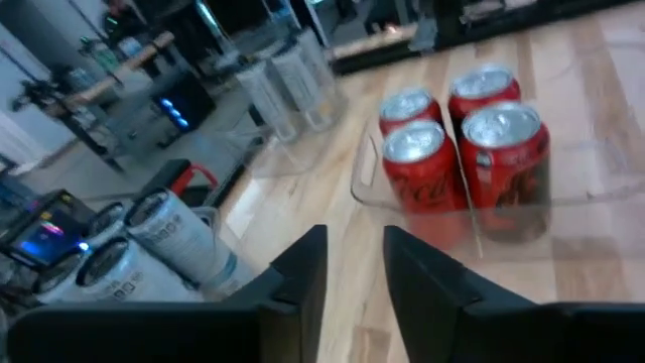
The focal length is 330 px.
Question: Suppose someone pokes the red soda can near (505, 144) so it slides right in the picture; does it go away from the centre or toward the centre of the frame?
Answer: away from the centre

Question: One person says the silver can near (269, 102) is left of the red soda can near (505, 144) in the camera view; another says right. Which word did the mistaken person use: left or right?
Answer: right

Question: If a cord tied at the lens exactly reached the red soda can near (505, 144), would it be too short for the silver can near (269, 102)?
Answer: yes

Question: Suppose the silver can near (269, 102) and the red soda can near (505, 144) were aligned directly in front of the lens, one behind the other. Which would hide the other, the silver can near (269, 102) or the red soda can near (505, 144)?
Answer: the red soda can

